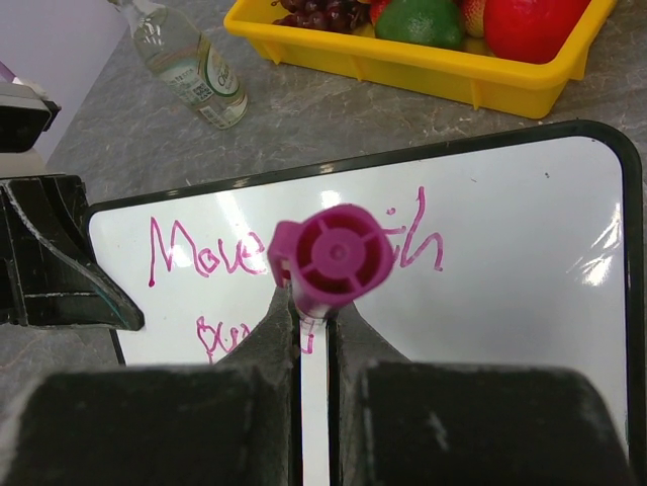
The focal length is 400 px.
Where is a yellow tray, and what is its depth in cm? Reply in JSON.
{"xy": [479, 80], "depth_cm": 29.3}
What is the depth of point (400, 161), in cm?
16.9
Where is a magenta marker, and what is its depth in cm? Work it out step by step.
Position in the image: (336, 255)
Opposite edges: (307, 220), (354, 298)
Apparent size = sqrt((354 - 307)^2 + (298 - 220)^2) = 91 px
Real size ≈ 1.4 cm
Depth = focal length * real size / apparent size = 400 * 1.4 / 91 = 6.2 cm
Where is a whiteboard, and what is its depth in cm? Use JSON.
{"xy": [506, 235], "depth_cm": 15.7}
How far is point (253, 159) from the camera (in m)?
0.427
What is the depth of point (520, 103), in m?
0.296
